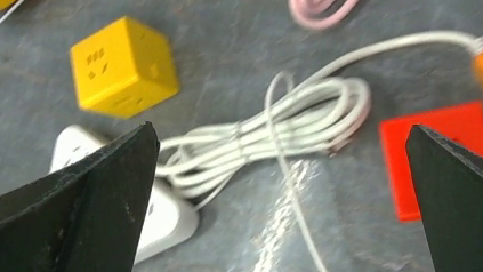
[request] If this photo were flipped upside down, would the white power strip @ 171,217 appear above the yellow plug cube @ 123,71?
[reply] Yes.
[request] Swinging the camera right or left would put the yellow plug cube @ 123,71 closer to the centre of view. Which is it?
[reply] Left.
